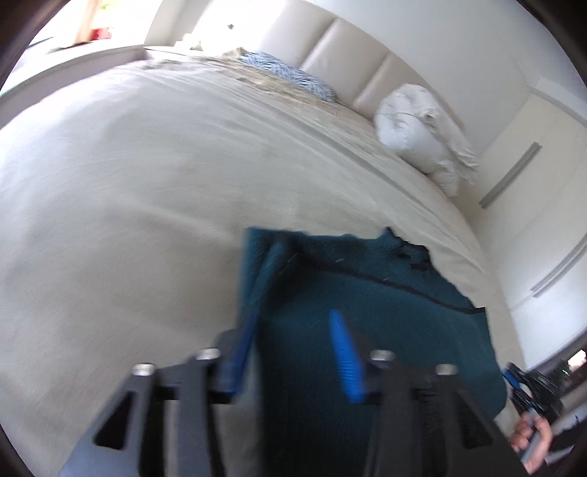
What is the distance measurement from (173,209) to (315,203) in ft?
0.549

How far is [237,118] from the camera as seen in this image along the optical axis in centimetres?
33.2

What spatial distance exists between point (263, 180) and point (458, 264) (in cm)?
56.4

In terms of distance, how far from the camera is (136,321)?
0.320ft

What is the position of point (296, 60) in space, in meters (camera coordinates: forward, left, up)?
(1.256, -0.036, 1.459)

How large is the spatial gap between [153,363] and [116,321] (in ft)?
0.102

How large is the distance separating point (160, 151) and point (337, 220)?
0.218 metres

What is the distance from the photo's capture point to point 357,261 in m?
0.217

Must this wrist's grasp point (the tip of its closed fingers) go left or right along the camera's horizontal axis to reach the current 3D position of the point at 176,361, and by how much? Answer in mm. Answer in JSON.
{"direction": "left", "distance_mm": 61}

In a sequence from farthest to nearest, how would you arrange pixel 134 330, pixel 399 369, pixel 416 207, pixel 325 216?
pixel 416 207 > pixel 325 216 > pixel 134 330 > pixel 399 369

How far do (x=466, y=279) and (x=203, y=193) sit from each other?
0.641 metres

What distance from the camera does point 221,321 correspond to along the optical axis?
0.413 ft

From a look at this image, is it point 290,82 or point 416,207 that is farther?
point 290,82

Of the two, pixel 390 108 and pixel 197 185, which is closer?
pixel 197 185

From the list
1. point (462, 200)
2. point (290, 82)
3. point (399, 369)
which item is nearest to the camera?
point (399, 369)

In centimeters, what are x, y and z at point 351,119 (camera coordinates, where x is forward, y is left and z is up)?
(115.3, -35.4, 79.5)

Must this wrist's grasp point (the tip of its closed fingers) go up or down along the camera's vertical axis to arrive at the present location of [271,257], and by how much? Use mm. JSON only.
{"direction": "up", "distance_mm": 31}

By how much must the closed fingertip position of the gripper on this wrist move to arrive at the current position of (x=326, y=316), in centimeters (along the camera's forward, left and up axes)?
(2.4, -2.4, -1.1)

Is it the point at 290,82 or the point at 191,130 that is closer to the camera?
the point at 191,130

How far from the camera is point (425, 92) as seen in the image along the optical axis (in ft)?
3.215

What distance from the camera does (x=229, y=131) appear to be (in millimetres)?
283

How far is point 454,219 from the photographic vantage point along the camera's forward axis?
33.93 inches

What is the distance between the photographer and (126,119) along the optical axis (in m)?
0.189

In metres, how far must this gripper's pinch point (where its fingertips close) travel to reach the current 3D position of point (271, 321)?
0.017

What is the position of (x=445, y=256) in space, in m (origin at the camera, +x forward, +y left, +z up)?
(0.459, -0.374, -0.011)

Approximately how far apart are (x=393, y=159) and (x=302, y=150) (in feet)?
2.496

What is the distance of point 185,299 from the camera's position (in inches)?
4.80
